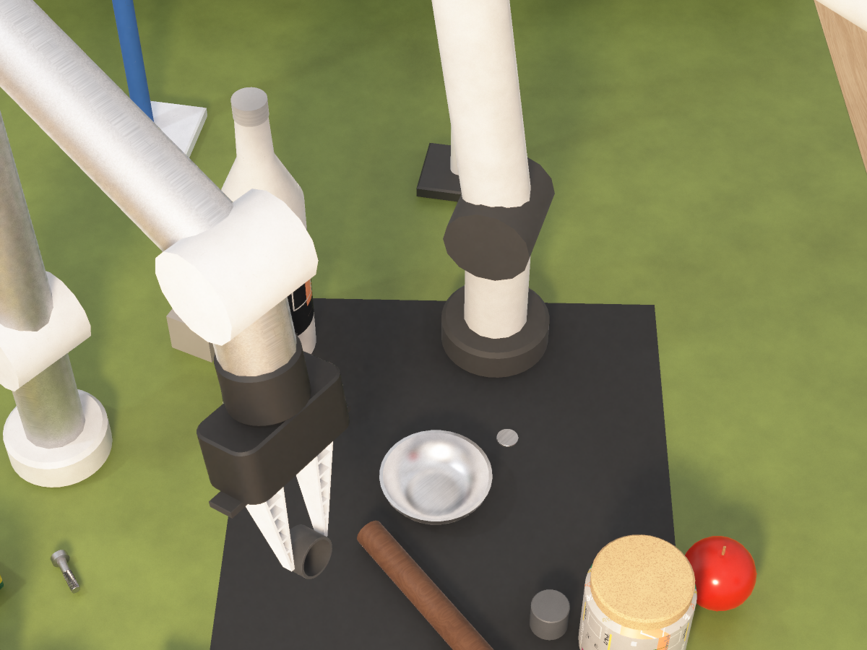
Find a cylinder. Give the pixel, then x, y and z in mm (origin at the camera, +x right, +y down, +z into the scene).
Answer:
(549, 614), at (94, 235, 1299)

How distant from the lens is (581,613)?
1294 mm

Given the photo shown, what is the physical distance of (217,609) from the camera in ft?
4.380

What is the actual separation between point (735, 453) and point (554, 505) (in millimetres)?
177

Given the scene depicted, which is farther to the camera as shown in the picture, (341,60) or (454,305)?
(341,60)

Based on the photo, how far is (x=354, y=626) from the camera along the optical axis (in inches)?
52.12

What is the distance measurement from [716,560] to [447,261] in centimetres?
45.3

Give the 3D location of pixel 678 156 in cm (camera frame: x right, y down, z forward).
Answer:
(26.2, -18.0, 170.9)

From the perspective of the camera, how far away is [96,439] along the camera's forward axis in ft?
4.633

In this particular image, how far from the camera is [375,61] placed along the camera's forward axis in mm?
1817

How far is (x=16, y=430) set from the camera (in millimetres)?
1419

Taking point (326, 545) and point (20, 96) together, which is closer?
point (20, 96)

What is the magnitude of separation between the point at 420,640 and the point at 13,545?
1.194 feet

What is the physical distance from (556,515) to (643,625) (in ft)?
0.660

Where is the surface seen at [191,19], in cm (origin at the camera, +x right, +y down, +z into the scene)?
(-28.3, -35.7, 186.8)

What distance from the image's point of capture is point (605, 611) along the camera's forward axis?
4.018 feet

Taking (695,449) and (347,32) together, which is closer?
(695,449)

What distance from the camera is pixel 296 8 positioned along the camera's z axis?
188.2cm

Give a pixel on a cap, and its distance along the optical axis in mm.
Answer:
(309, 551), 1204 mm
